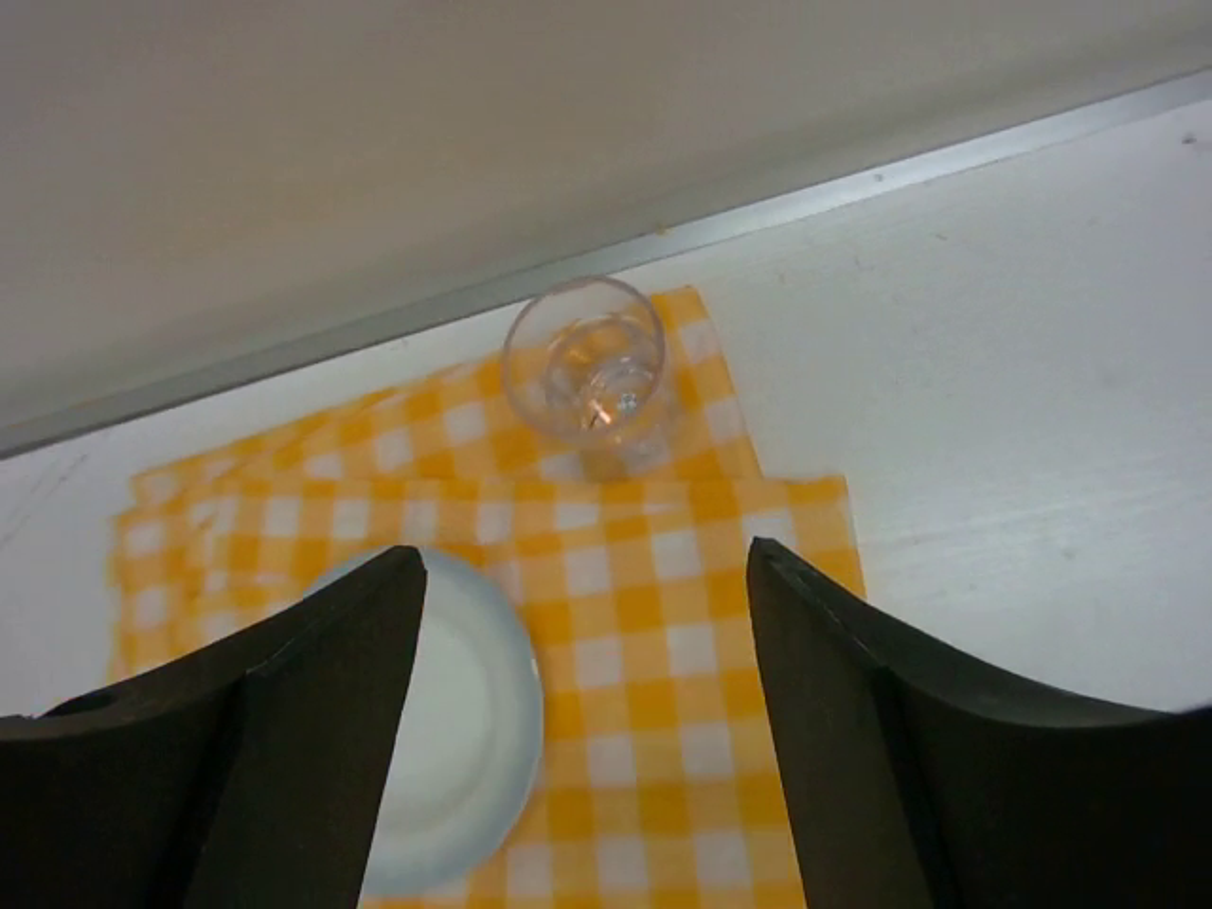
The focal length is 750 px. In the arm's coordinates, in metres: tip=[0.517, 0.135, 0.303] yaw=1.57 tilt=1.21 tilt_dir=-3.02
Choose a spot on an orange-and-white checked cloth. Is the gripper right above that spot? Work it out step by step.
Orange-and-white checked cloth: at (654, 809)
Spot straight below the gripper: (757, 645)
Offset right in the image ≈ -0.057 m
Offset up in the image ≈ -0.079 m
Image right, in the arm's axes = (cos(yaw), sin(yaw)) = (cos(1.57), sin(1.57)) = (0.001, 1.000)
Image up, in the arm's axes = (-sin(yaw), cos(yaw)) = (-1.000, 0.001)
Move = offset right · image right + offset up · image up = -0.057 · (0.001, 1.000) + (-0.079) · (-1.000, 0.001) = (0.079, -0.057) m
Goal = tip + move = (0.517, 0.135) + (0.079, -0.057) = (0.596, 0.078) m
Length of the move = √(0.079² + (-0.057)²) = 0.097 m
Lined up (within 0.02 m)? 0.097 ≥ 0.02, so no
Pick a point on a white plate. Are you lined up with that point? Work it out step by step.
White plate: at (468, 743)
Spot straight below the gripper: (757, 645)
Offset right in the image ≈ -0.159 m
Offset up in the image ≈ -0.048 m
Image right, in the arm's axes = (cos(yaw), sin(yaw)) = (cos(1.57), sin(1.57)) = (0.001, 1.000)
Image up, in the arm's axes = (-sin(yaw), cos(yaw)) = (-1.000, 0.001)
Move = offset right · image right + offset up · image up = -0.159 · (0.001, 1.000) + (-0.048) · (-1.000, 0.001) = (0.048, -0.159) m
Goal = tip + move = (0.517, 0.135) + (0.048, -0.159) = (0.565, -0.024) m
Length of the move = √(0.048² + (-0.159)²) = 0.166 m
Lined up (within 0.02 m)? 0.166 ≥ 0.02, so no
